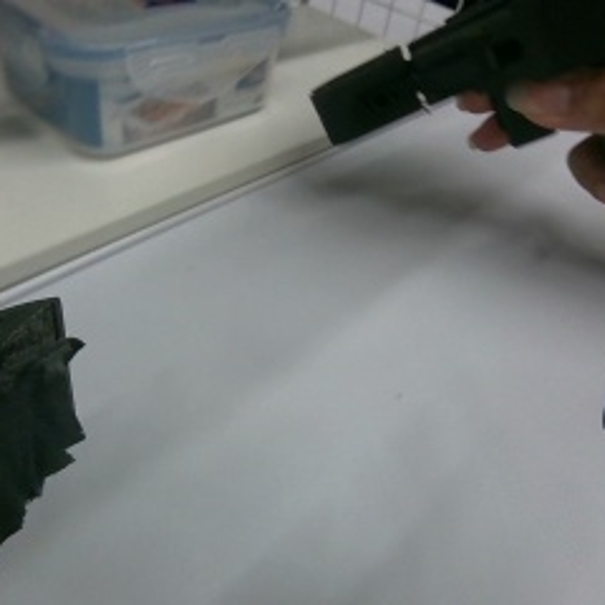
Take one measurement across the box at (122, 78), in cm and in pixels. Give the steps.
True size ≈ 12.4 cm
Opposite edges: (6, 78), (268, 78)
Size in the image = 268 - 6 = 262 px
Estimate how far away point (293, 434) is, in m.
0.172
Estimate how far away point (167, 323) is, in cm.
19.7
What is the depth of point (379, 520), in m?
0.155
